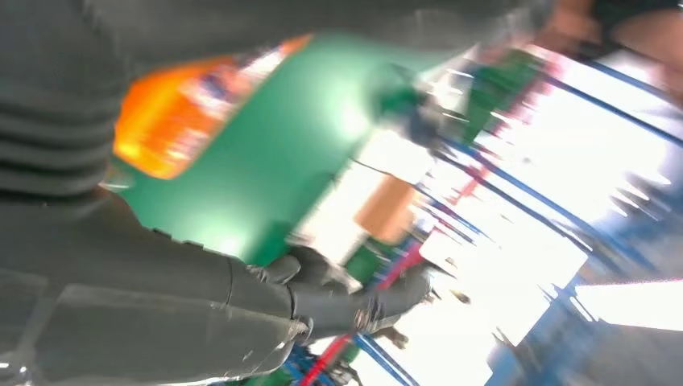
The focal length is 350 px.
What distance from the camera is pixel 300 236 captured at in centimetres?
92.5

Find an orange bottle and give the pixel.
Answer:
[173, 121]
